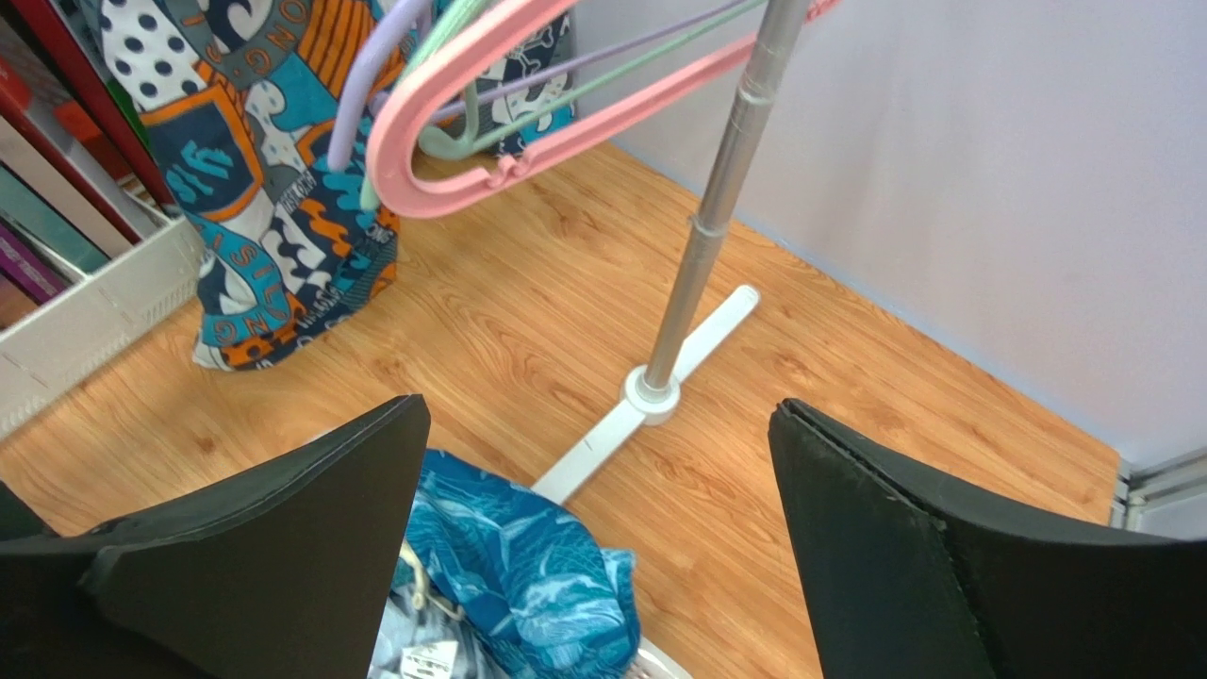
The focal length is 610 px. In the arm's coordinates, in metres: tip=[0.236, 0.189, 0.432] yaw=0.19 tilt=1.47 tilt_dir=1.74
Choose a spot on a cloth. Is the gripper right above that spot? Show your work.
Cloth: at (517, 564)
Where the gripper would land: (524, 611)
Error right in the image ≈ -0.007 m
Error up in the image ≈ 0.029 m
Image right, in the arm's axes = (cos(yaw), sin(yaw)) = (cos(0.19), sin(0.19)) = (0.982, 0.189)
Image up, in the arm's axes = (-sin(yaw), cos(yaw)) = (-0.189, 0.982)
Move = error right × image right + error up × image up = -0.007 × (0.982, 0.189) + 0.029 × (-0.189, 0.982) = (-0.012, 0.027) m
Target = tip + move = (0.236, 0.189) + (-0.012, 0.027) = (0.224, 0.216) m
Distance to move = √((-0.012)² + 0.027²) = 0.030 m
Lined up (within 0.02 m)? 0.030 ≥ 0.02, so no
